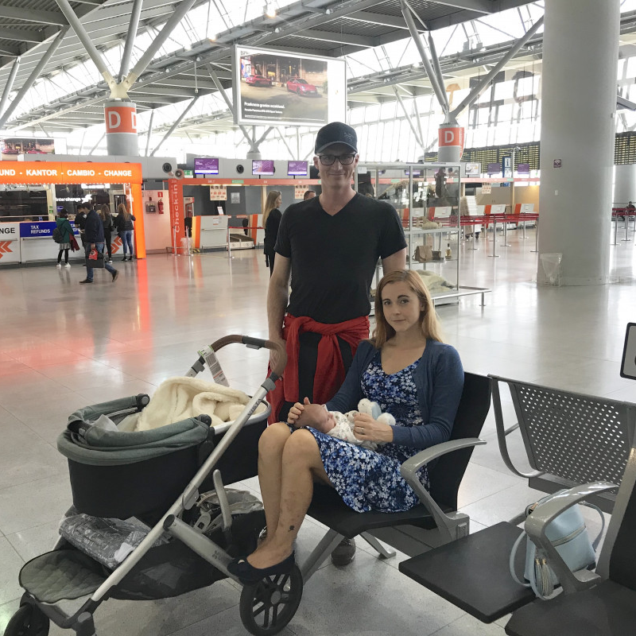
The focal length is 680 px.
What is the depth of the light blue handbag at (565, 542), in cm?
183.5
